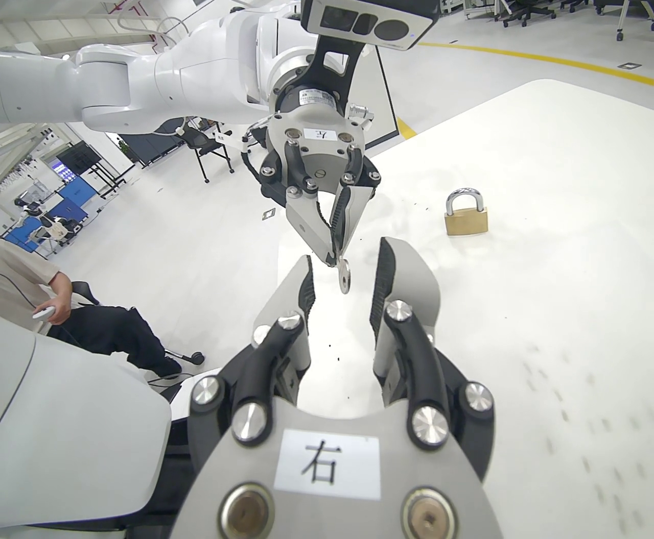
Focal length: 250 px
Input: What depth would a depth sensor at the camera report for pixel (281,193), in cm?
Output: 16.2
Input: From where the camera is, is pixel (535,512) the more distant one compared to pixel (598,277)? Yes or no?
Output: No
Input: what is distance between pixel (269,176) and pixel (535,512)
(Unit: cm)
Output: 26.4
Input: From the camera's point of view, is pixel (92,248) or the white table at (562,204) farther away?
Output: pixel (92,248)
